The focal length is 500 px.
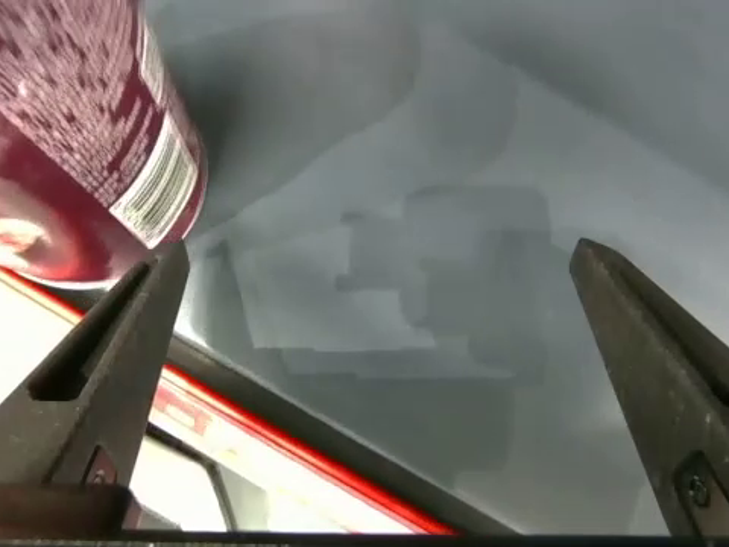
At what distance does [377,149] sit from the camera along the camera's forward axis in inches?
6.41

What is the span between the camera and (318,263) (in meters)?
0.150

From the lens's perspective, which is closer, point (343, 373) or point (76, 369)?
point (76, 369)

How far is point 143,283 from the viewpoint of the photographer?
10.5cm

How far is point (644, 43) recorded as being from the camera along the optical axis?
0.196 metres

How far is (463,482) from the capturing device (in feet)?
0.474

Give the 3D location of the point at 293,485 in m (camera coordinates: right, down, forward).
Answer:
(-0.020, 0.059, 0.137)

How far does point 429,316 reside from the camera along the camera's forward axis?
154mm

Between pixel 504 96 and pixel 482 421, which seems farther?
pixel 504 96

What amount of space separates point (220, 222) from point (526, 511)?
4.86 inches

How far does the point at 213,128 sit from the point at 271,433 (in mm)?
94

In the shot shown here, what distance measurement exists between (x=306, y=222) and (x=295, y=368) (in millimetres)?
44

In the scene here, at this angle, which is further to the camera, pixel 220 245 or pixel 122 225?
pixel 220 245

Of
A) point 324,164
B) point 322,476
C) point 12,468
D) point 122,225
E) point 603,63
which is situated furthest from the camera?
point 603,63

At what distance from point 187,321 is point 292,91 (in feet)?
0.267

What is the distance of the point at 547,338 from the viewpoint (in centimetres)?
16.0

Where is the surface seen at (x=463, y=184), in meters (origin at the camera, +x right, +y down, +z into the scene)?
(0.033, -0.029, 0.167)

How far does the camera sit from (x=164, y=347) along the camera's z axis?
0.110 m

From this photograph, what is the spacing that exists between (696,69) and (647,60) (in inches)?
0.81

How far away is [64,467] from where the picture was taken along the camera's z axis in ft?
0.218

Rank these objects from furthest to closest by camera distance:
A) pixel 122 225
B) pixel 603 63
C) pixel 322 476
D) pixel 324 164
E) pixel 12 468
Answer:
pixel 603 63 → pixel 324 164 → pixel 322 476 → pixel 122 225 → pixel 12 468

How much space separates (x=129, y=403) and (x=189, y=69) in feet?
0.371

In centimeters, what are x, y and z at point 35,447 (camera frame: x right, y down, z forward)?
(-4.6, 2.4, 6.7)
